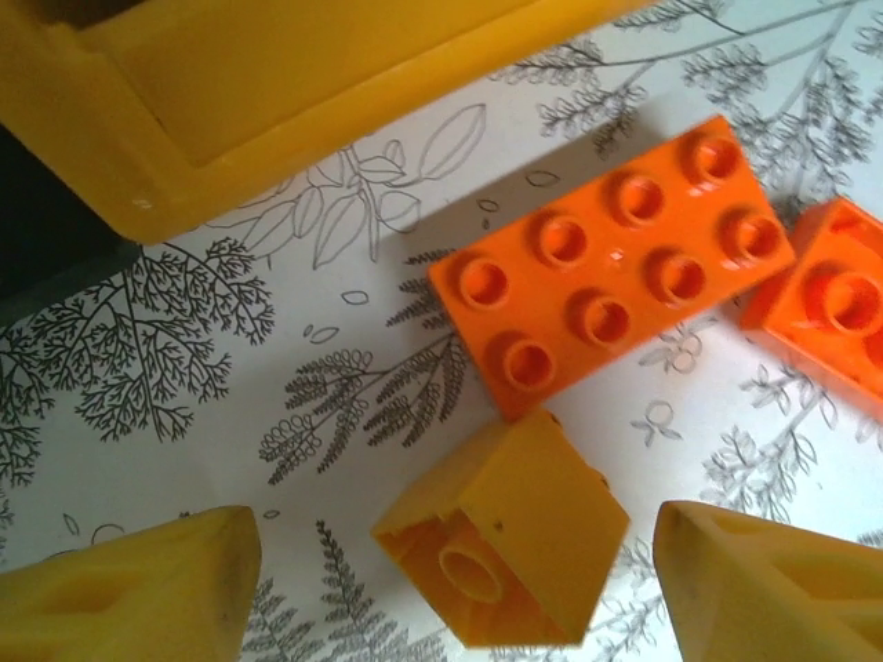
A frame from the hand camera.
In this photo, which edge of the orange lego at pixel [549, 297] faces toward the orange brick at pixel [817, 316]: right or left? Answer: right
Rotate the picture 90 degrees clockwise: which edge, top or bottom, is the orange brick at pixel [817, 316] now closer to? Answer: bottom
